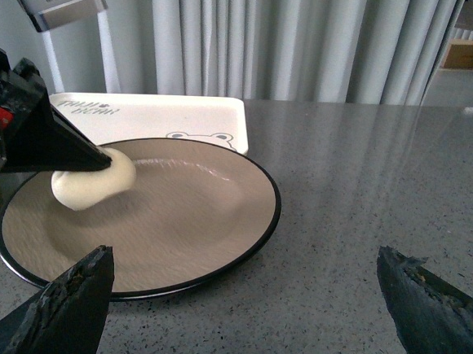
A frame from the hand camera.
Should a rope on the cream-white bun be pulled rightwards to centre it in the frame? Yes.
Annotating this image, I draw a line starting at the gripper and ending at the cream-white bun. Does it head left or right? Left.
